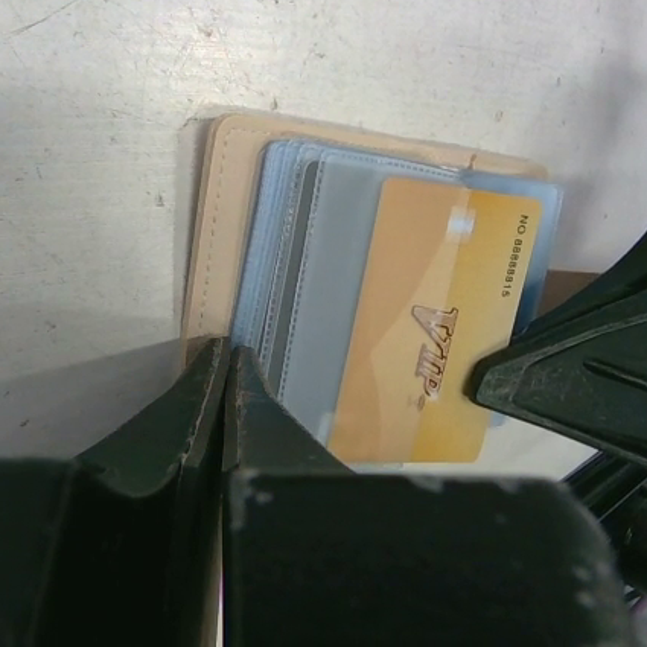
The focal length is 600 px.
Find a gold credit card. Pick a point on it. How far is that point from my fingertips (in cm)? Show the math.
Where the fingertips would meet: at (229, 357), depth ≈ 14.9 cm
Gold credit card: at (451, 250), depth ≈ 16.9 cm
Ahead = object depth - fingertip depth = 16.9 - 14.9 = 2.0 cm
Right of the fingertips ≈ 6.2 cm
Down from the fingertips ≈ -2.8 cm
Total distance = √(ahead² + right² + down²) = √(2.0² + 6.2² + (-2.8)²) = 7.1 cm
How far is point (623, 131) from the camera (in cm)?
28.1
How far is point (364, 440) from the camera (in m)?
0.174
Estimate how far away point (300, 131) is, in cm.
15.5
